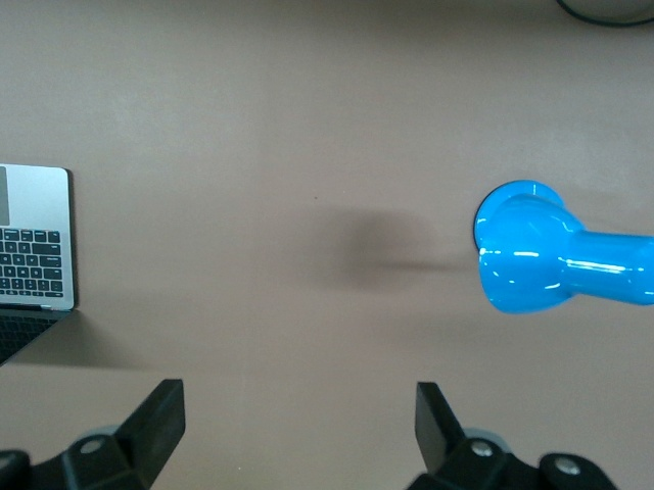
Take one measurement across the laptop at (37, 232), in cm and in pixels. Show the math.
Physical span ≈ 23.8 cm
Edge pixels: (37, 166), (37, 336)
Span in pixels = 336 - 166 = 170 px
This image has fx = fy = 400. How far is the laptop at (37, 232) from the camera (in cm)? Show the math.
Distance = focal length · physical span / span in pixels = 400 · 23.8 / 170 = 56.0 cm
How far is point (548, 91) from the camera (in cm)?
56.5
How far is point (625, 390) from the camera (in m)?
0.647
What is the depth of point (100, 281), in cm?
59.6
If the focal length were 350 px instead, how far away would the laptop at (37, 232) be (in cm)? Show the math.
Distance = focal length · physical span / span in pixels = 350 · 23.8 / 170 = 49.0 cm
